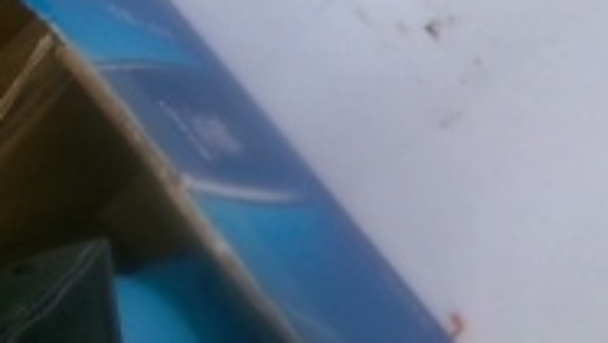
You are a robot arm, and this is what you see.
> Depth check: is the surface at (351, 289) in front of the surface at (129, 298) from the camera's point of view?
1) No
2) Yes
1
> In three-dimensional space, how far apart are the surface at (351, 289) and the surface at (560, 142)?
1) 26.2 cm
2) 13.3 cm
2
> The surface at (560, 40) — depth?
1) 30.9 cm
2) 18.8 cm
3) 6.9 cm
4) 11.4 cm
1
> The surface at (67, 106) is less than 50 cm from camera, true?
1) No
2) Yes
2
> What depth would a depth sensor at the camera report for the surface at (560, 142)?
1) 31.1 cm
2) 7.8 cm
3) 15.6 cm
4) 62.1 cm
1
> At what distance from the camera does the surface at (426, 341) appear?
1) 44.6 cm
2) 27.9 cm
2
> For this image, determine the depth of the surface at (498, 194).
1) 8.5 cm
2) 31.7 cm
3) 16.4 cm
2
> I need the actual distance from the surface at (67, 106) to the surface at (129, 298), not the on-screen one.
1) 13.4 cm
2) 6.3 cm
2
